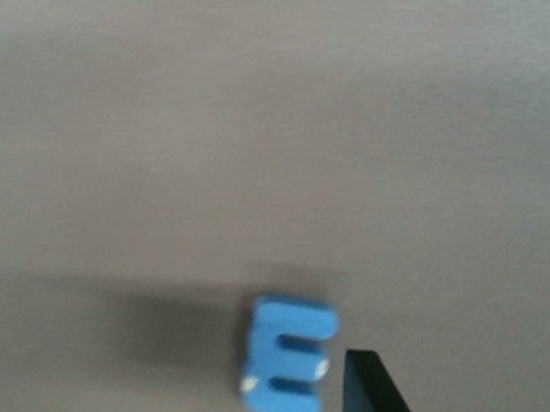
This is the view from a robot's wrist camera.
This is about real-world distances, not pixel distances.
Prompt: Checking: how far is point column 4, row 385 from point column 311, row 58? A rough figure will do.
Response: 0.14 metres

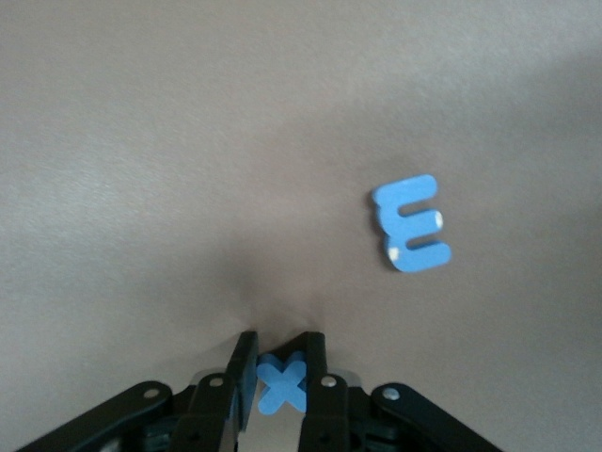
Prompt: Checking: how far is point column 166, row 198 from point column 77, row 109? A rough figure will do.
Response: 0.05 metres

